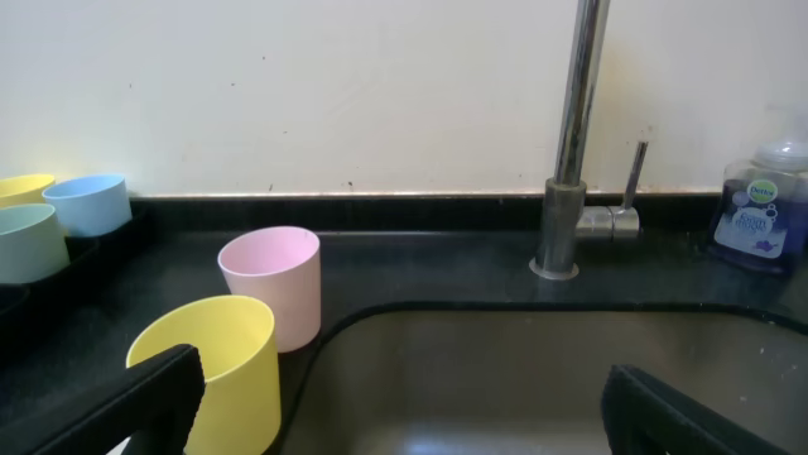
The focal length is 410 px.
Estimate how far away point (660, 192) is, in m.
0.505
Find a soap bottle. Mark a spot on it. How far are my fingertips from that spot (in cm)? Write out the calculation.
Where the fingertips would meet: at (403, 378), depth ~ 9.7 cm
Soap bottle: at (760, 209), depth ~ 42.1 cm
Forward = object depth - fingertip depth = 42.1 - 9.7 = 32.4 cm
Right of the fingertips ~ 36.7 cm
Down from the fingertips ~ -5.7 cm
Straight-line distance = sqrt(forward**2 + right**2 + down**2) = sqrt(32.4**2 + 36.7**2 + (-5.7)**2) = 49.3 cm
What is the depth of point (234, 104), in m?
0.492
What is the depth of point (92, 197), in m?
0.454
